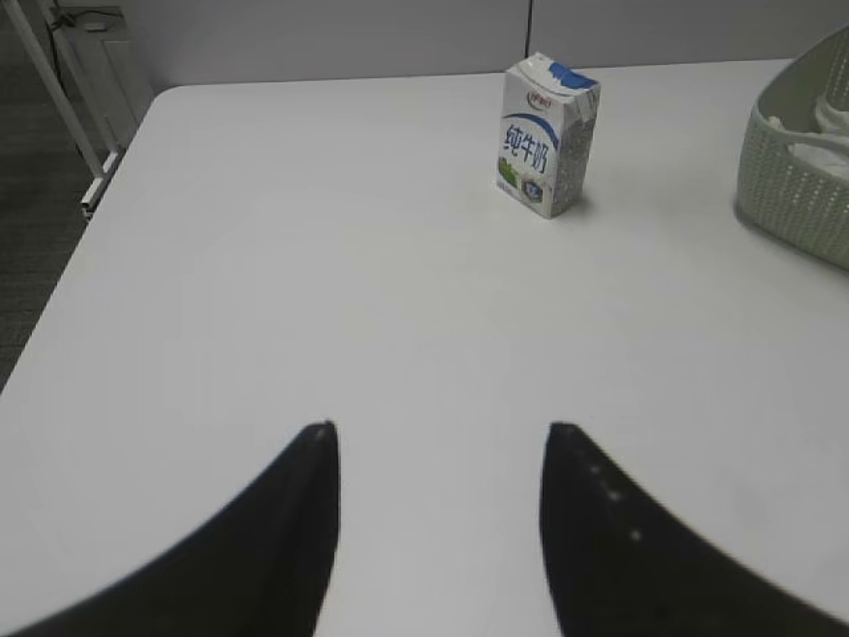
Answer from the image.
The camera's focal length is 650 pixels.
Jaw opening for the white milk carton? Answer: Roughly 7.1 centimetres.
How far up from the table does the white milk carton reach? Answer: Roughly 10.3 centimetres.
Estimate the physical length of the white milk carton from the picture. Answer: Roughly 11.2 centimetres.
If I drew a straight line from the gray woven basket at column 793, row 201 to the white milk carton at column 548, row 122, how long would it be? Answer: Roughly 17.7 centimetres.
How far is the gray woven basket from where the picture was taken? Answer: Roughly 45.3 centimetres.
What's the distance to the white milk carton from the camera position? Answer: Roughly 46.9 centimetres.
